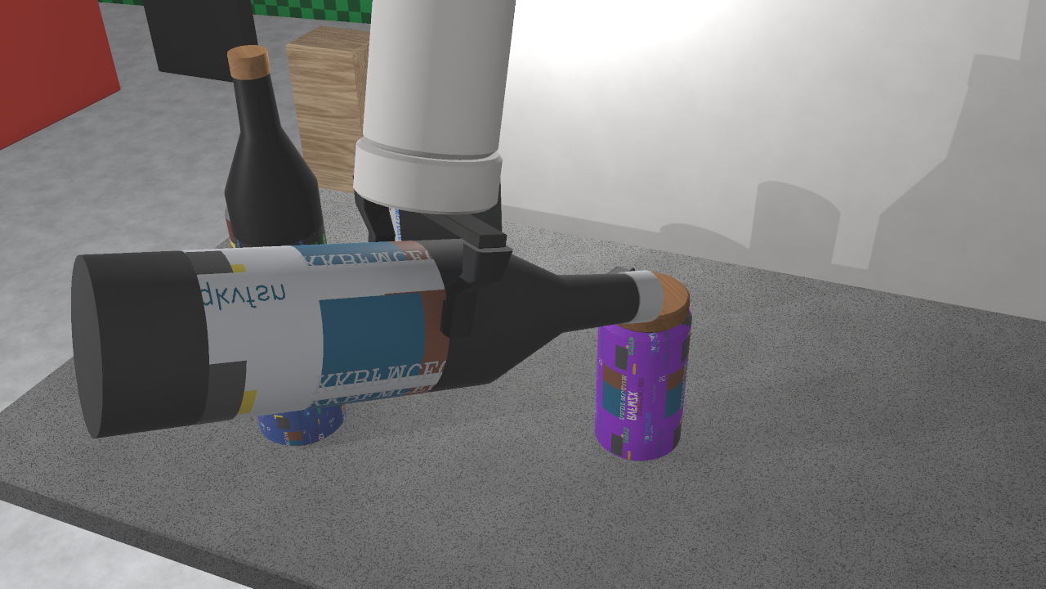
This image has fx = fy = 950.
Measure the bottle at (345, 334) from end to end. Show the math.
Physical span ≈ 30.2 cm
Opposite edges: (73, 347), (652, 320)
Apparent span = √((652 - 73)² + (347 - 320)²) = 580 px
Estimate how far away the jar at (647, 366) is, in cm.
73.7
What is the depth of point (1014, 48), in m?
1.05
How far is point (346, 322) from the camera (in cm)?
41.6
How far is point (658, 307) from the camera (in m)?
0.54
